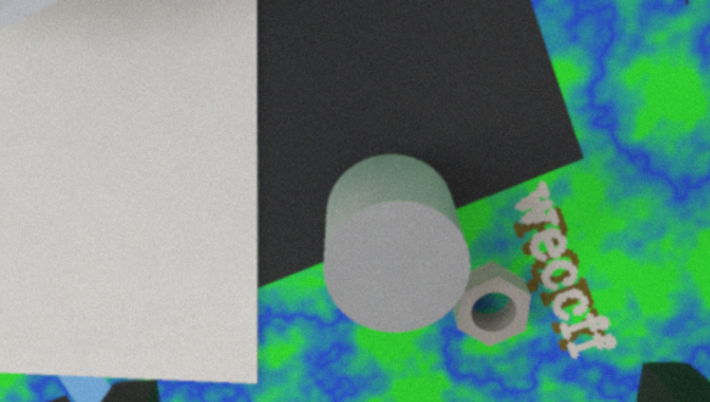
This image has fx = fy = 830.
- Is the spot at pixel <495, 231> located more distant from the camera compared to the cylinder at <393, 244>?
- yes
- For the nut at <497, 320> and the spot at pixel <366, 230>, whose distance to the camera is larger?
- the nut at <497, 320>
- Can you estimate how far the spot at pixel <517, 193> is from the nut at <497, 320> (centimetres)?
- It comes to 3.8 centimetres.
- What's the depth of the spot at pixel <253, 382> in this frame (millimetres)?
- About 250 millimetres.
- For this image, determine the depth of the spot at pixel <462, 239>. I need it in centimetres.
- Somewhere near 19.7 centimetres.
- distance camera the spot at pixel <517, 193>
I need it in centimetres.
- I'd estimate 23.0 centimetres.
